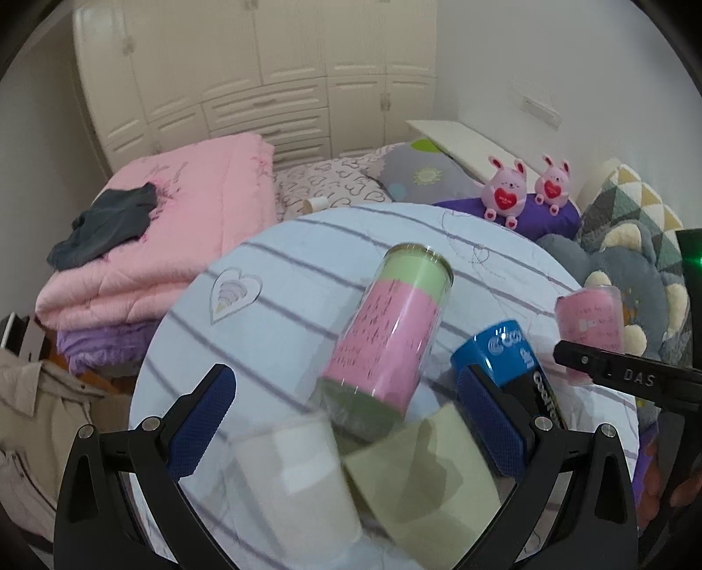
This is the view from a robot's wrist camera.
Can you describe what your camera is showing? A gripper is held over a round table with a striped cloth, on which there are cans and cups, in a bedroom with folded pink bedding, plush toys and white cabinets.
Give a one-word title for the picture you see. Bedroom
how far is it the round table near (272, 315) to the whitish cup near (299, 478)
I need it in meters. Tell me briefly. About 0.162 meters.
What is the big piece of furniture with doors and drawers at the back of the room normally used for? It is normally used for storing clothes and other household things.
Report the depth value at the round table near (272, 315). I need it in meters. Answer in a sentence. The round table near (272, 315) sits about 0.254 meters away.
